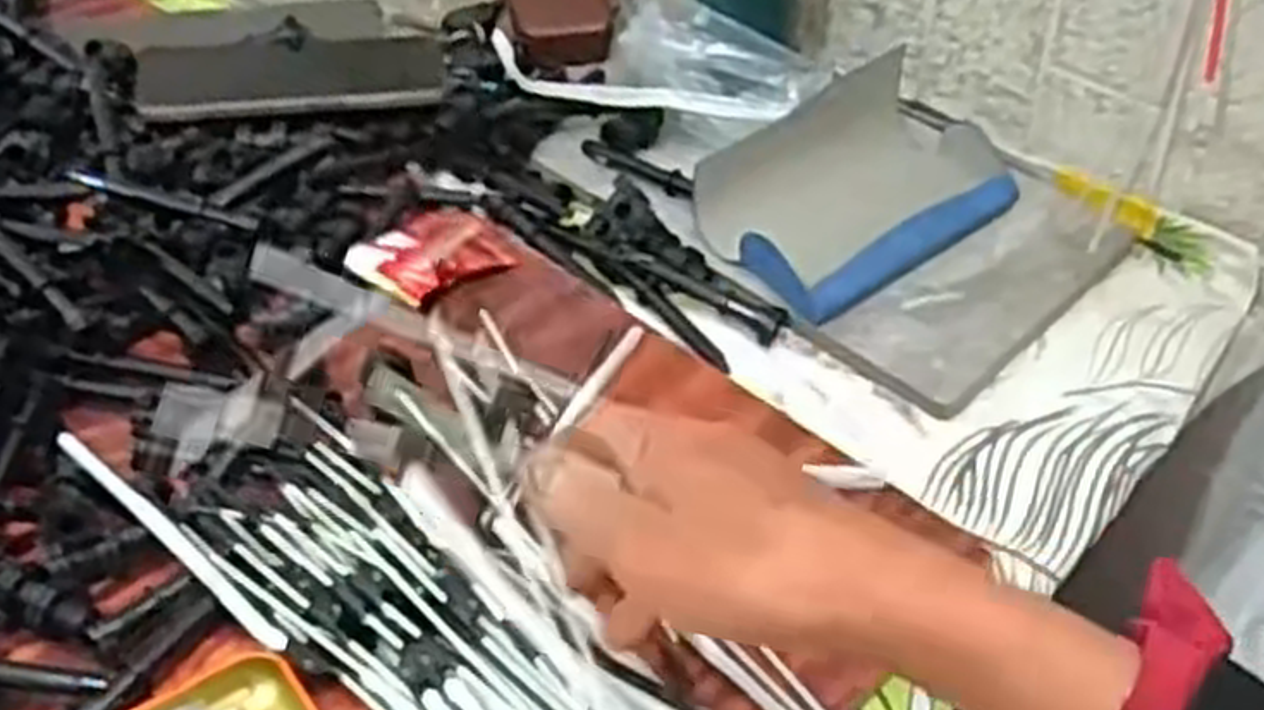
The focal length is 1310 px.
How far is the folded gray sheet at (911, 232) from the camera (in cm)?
71.0
